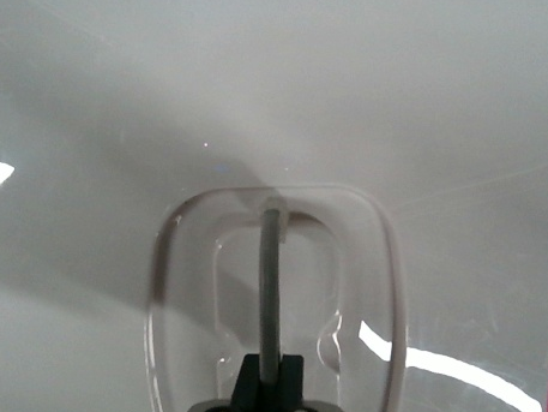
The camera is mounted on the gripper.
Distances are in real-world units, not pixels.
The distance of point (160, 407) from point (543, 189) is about 0.173 metres.
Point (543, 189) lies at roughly 0.174 metres from the camera.
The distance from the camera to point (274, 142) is 0.168 metres.
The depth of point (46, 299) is 0.170 metres.
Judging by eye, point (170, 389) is 0.184 metres from the camera.
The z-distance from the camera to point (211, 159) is 0.168 metres.
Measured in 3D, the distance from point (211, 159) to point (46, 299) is 0.078 metres.
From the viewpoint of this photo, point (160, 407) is 0.183 metres away.
